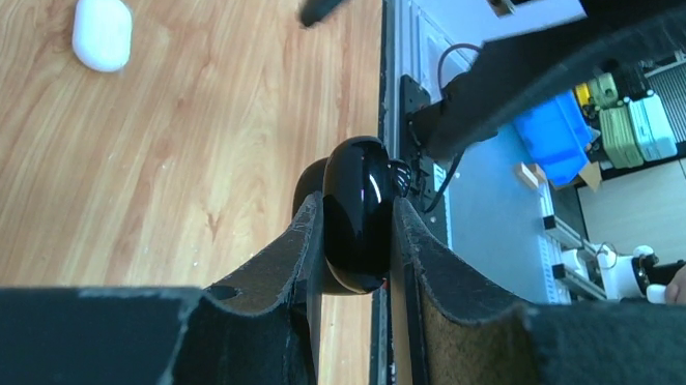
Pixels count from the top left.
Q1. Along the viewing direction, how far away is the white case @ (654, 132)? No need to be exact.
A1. 3.7m

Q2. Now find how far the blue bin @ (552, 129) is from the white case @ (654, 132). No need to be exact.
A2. 3.3m

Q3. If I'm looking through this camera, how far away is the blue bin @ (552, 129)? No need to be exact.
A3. 1.0m

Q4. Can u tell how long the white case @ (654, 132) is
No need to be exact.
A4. 0.5m

